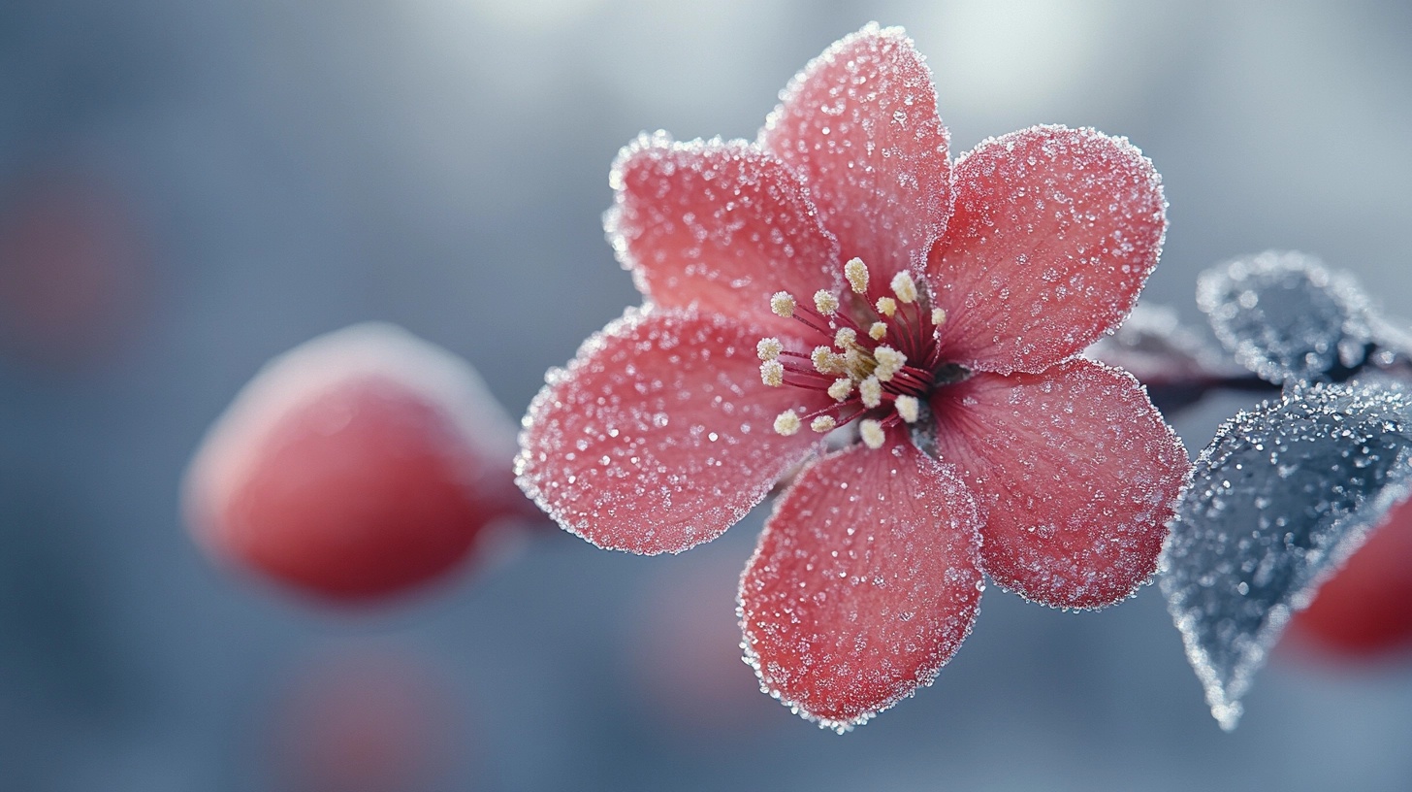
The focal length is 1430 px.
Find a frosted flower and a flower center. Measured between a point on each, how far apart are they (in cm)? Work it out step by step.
Frosted flower: pixel (895, 377), depth ≈ 7.9 cm
Flower center: pixel (858, 355), depth ≈ 8.0 cm
Difference across the image ≈ 0.2 cm
Depth difference = 8.0 − 7.9 = 0.1 cm
Distance = √(difference across the image² + depth difference²) = √(0.2² + 0.1²) = 0.2 cm
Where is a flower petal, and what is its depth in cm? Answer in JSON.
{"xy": [657, 435], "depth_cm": 7.8}
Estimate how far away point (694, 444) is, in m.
0.08
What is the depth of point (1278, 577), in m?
0.06
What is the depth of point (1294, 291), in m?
0.08
